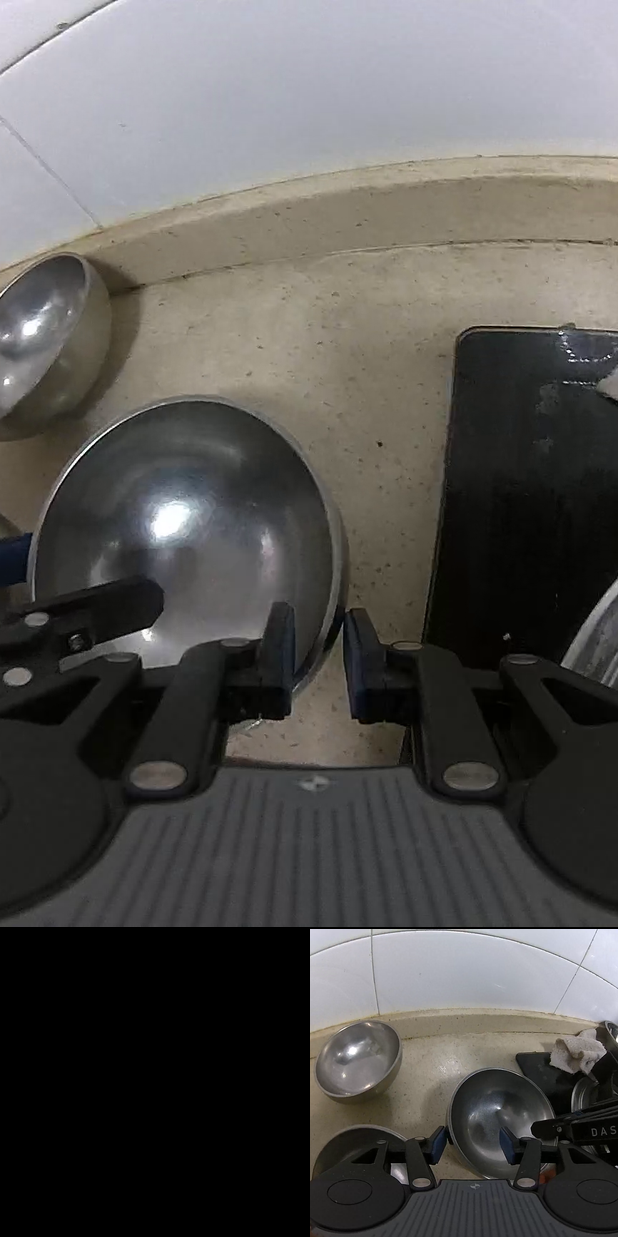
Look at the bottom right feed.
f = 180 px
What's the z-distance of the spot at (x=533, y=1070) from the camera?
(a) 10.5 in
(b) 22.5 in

(a)

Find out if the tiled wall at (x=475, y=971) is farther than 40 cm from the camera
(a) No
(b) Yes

(a)

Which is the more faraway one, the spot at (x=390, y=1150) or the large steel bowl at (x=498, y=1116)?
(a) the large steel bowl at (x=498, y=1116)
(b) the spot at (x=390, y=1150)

(a)

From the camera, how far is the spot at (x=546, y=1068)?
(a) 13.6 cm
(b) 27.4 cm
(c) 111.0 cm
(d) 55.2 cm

(b)

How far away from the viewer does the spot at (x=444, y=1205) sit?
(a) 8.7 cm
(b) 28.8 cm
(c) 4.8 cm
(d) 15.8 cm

(c)

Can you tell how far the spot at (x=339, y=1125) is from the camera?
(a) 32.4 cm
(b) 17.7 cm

(b)

